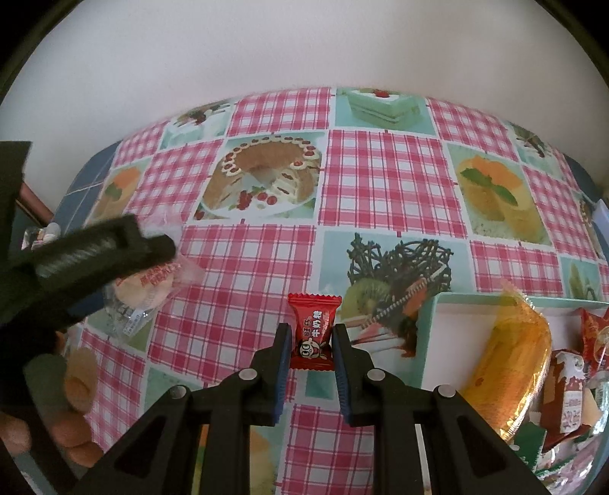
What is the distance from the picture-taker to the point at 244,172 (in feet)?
0.681

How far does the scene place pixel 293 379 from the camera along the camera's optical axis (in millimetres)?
130

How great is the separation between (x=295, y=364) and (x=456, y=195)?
187 millimetres

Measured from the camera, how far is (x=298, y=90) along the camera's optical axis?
0.234 metres

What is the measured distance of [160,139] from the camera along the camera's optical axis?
0.835 ft

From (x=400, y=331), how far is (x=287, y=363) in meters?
0.078

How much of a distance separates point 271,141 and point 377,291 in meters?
0.184

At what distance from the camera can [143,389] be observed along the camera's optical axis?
0.435 ft

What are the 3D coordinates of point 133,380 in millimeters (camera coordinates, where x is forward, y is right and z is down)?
(136, -144, 92)

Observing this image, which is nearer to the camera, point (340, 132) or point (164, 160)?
point (340, 132)

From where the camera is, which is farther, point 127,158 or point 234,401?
point 127,158

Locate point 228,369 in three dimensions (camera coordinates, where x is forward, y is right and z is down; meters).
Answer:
(0.136, -0.052, 0.066)

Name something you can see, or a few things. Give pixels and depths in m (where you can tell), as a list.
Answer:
- white box (453, 324): 0.126 m
- orange-wrapped cake (506, 366)
- small red candy packet (313, 331): 0.114 m

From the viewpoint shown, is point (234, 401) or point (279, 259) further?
point (279, 259)

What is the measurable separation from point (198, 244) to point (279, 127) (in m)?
0.155

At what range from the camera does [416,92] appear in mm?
230

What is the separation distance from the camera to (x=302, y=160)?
0.203 metres

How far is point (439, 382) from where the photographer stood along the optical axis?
114 millimetres
